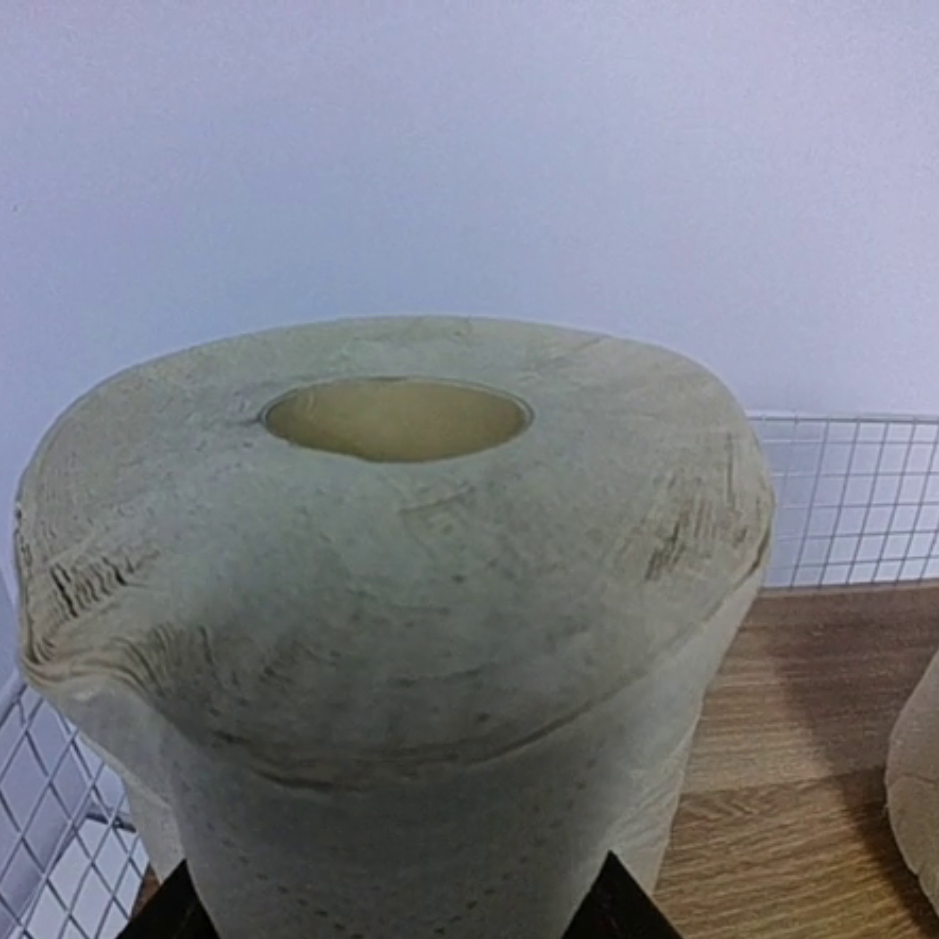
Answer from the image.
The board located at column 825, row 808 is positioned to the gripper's right.
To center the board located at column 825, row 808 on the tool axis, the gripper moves 108 millimetres right and 48 millimetres down.
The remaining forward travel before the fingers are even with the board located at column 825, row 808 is 41 millimetres.
